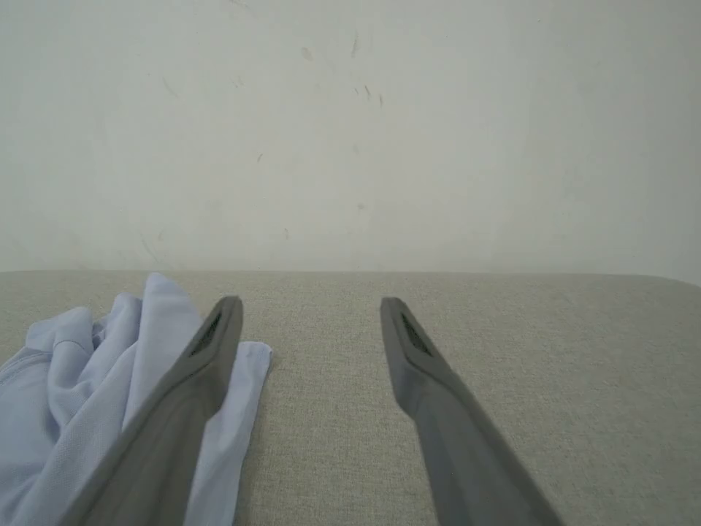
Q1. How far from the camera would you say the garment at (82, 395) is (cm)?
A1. The camera is 19.5 centimeters from the garment at (82, 395).

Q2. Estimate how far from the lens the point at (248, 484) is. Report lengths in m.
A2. About 0.218 meters.

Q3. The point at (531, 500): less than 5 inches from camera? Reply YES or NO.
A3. YES

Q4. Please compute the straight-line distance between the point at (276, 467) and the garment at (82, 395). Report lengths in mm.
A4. I'd say 127 millimeters.

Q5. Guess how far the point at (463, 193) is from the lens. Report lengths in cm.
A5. Depth: 55.5 centimeters.

